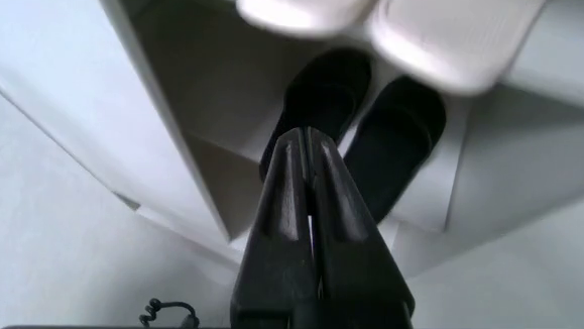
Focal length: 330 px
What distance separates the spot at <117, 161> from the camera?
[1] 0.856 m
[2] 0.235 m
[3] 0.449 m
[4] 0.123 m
[3] 0.449 m
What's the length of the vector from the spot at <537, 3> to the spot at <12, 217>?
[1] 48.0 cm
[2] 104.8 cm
[2] 104.8 cm
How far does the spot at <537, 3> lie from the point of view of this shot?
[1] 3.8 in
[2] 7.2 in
[2] 7.2 in
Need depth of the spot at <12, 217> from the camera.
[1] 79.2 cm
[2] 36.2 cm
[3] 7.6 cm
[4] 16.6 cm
[1] 79.2 cm
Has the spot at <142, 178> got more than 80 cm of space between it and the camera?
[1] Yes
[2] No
[2] No
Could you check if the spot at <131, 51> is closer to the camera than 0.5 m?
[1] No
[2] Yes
[2] Yes
